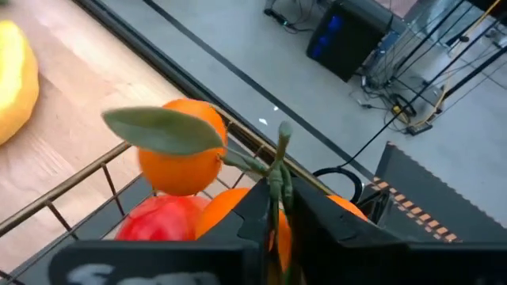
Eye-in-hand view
Q1. Please estimate the real-world length of the green leaf at pixel x=161, y=130, taking its longest visible dimension. Roughly is fine.
A1. 5 centimeters

Q2. Could a parallel gripper set to 3.4 centimeters close around the green leaf at pixel x=161, y=130?
A2. yes

Q3. The green leaf at pixel x=161, y=130 — depth? Roughly is fine.
A3. 10 centimeters

